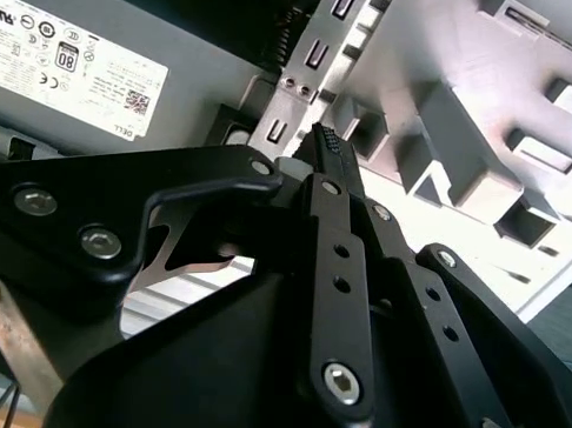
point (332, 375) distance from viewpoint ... 68 millimetres.
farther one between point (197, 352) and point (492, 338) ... Point (492, 338).
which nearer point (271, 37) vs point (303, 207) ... Point (303, 207).
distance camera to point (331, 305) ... 80 millimetres.
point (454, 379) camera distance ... 76 millimetres.
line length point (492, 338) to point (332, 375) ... 52 millimetres.
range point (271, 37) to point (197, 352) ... 206 millimetres.
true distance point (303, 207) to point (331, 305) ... 38 millimetres.
